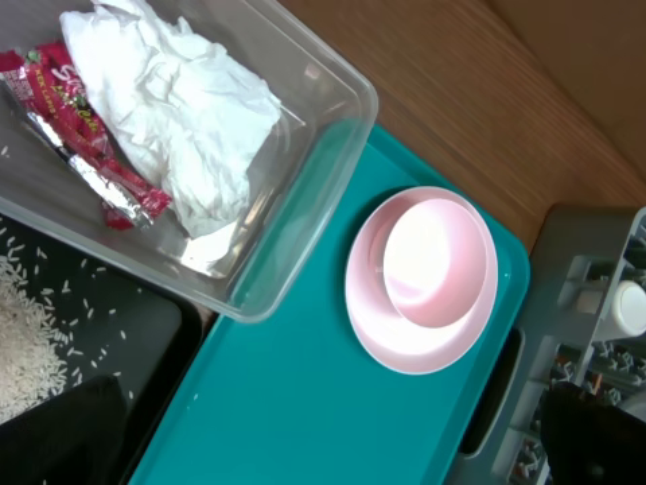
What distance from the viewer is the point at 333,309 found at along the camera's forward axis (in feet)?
1.36

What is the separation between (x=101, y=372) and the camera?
0.34m

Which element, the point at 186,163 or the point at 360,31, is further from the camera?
the point at 360,31

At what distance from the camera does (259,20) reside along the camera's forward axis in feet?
0.96

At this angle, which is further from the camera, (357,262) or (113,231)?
(357,262)

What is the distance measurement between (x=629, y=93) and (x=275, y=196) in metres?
0.43

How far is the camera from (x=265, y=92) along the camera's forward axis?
35.2 cm

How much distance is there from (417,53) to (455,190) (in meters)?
0.14

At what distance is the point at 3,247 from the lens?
0.31 m

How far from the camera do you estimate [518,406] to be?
1.480 feet

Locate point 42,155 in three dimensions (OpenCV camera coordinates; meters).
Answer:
(-0.197, -0.061, 0.311)

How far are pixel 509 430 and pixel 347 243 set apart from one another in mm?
262

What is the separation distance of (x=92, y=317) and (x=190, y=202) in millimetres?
115

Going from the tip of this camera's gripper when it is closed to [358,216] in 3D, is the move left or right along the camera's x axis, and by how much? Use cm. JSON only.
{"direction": "right", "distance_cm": 3.2}

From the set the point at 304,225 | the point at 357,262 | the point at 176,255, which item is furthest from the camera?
the point at 357,262

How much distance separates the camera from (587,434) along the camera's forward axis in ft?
0.26

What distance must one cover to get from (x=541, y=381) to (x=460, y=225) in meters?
0.18

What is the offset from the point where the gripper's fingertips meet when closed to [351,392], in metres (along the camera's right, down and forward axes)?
(0.027, 0.113, 0.332)

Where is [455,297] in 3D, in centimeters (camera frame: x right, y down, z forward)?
(13.9, 5.7, 45.4)

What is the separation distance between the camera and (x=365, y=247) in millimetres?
410

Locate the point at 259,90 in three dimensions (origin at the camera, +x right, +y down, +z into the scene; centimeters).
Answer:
(-5.1, -12.0, 34.8)

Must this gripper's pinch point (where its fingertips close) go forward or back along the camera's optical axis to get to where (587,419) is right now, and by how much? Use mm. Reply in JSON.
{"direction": "back", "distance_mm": 17}

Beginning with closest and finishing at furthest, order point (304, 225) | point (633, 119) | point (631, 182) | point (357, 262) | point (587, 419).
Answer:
point (587, 419), point (304, 225), point (357, 262), point (633, 119), point (631, 182)

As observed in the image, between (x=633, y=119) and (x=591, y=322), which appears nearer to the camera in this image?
(x=591, y=322)

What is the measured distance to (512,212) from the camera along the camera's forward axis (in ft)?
1.66

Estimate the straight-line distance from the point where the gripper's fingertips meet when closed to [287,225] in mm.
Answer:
252

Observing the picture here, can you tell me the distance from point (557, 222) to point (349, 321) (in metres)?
0.29
